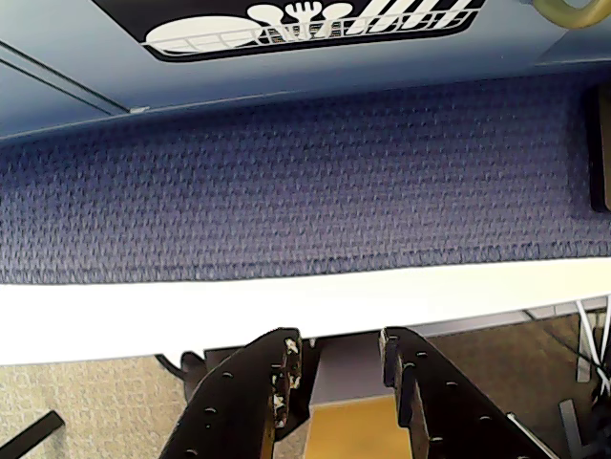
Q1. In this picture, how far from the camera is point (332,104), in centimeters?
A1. 30.0 cm

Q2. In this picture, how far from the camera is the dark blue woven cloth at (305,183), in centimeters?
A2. 30.4 cm

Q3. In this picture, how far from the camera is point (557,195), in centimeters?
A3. 30.6 cm

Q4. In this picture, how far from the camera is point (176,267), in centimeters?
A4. 31.0 cm

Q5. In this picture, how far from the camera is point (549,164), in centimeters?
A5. 30.4 cm

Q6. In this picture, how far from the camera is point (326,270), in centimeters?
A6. 31.2 cm

